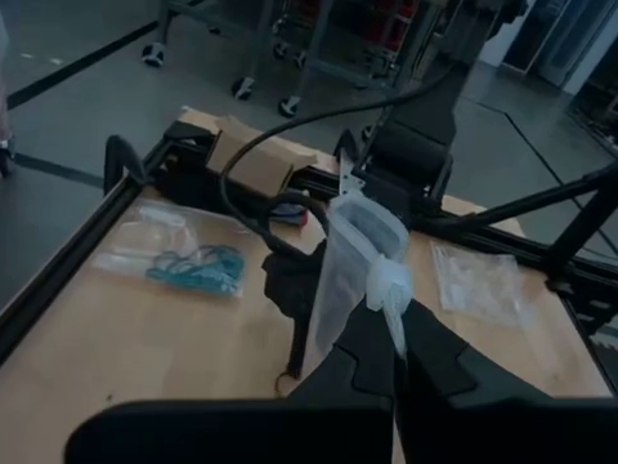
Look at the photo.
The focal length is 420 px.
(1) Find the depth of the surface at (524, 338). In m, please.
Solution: About 0.60 m
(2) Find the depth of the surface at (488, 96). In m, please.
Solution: About 5.13 m
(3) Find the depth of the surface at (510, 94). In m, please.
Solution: About 5.43 m
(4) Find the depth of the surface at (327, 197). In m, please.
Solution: About 0.72 m
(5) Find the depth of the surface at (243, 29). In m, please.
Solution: About 2.86 m
